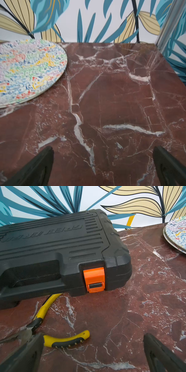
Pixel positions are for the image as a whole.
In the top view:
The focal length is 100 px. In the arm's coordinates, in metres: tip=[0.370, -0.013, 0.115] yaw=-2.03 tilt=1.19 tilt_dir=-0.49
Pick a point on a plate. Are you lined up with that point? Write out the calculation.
Plate: at (9, 74)
Going straight down, the gripper lands at: (99, 169)
Offset right in the image ~ -0.248 m
Offset up in the image ~ 0.192 m
Image right, in the arm's axes = (cos(yaw), sin(yaw)) = (cos(-2.03), sin(-2.03)) = (-0.443, -0.896)
Image up, in the arm's axes = (-sin(yaw), cos(yaw)) = (0.896, -0.443)
Move = offset right * image right + offset up * image up = -0.248 * (-0.443, -0.896) + 0.192 * (0.896, -0.443) = (0.282, 0.137) m
Target = tip + move = (0.370, -0.013) + (0.282, 0.137) = (0.652, 0.124) m
Length of the move = sqrt(0.282**2 + 0.137**2) = 0.314 m
Lined up (within 0.02 m)? 0.314 >= 0.02, so no
